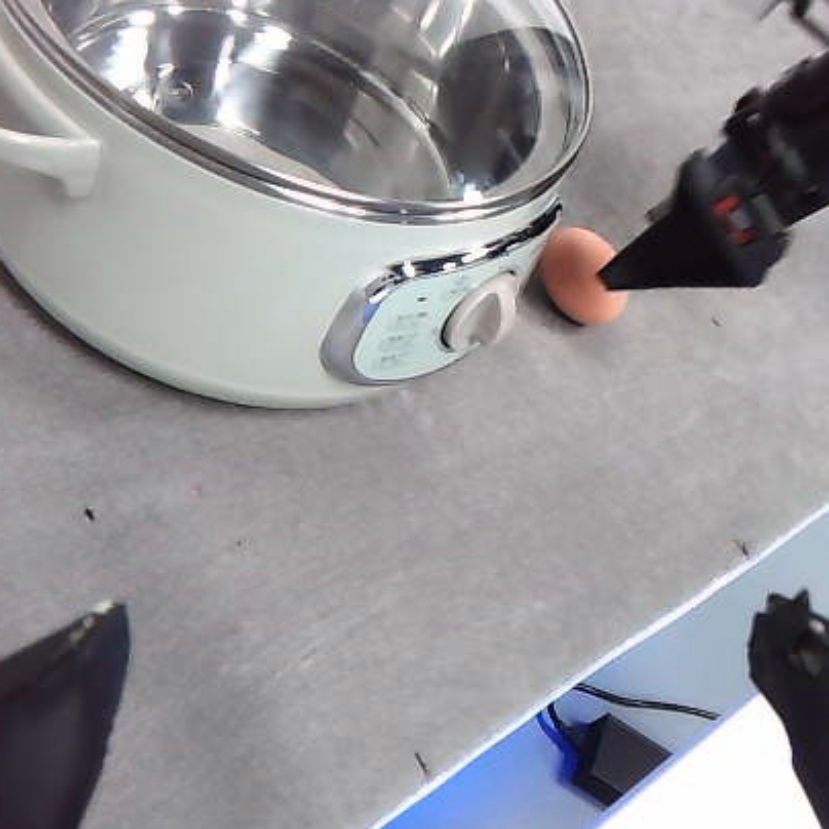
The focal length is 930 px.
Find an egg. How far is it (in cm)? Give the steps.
Location: (575, 255)
Edge pixels: (568, 228), (595, 323)
Size in the image = √((595 − 568)² + (323 − 228)²) = 99 px
Actual size ≈ 5.4 cm
Depth = focal length × actual size ÷ size in the image = 930 × 5.4 ÷ 99 = 50.7 cm
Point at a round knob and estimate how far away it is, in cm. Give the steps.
Location: (483, 319)
Edge pixels: (453, 349), (518, 284)
Size in the image = √((518 − 453)² + (349 − 284)²) = 92 px
Actual size ≈ 3.7 cm
Depth = focal length × actual size ÷ size in the image = 930 × 3.7 ÷ 92 = 37.4 cm
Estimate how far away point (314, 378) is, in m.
0.37
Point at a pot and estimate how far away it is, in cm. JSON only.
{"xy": [374, 144], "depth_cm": 45.2}
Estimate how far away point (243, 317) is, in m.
0.34
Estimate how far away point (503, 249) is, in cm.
35.4
